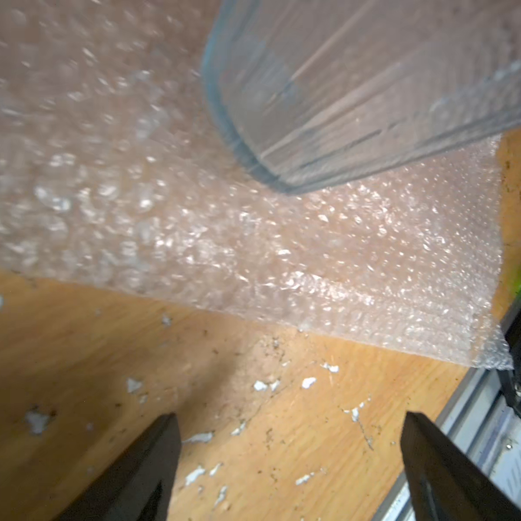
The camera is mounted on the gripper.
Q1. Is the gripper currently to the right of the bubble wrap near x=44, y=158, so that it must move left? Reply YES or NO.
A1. YES

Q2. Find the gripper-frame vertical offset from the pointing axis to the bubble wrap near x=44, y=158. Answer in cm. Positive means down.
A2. -7.3

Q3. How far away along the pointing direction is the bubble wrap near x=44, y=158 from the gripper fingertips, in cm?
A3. 3.5

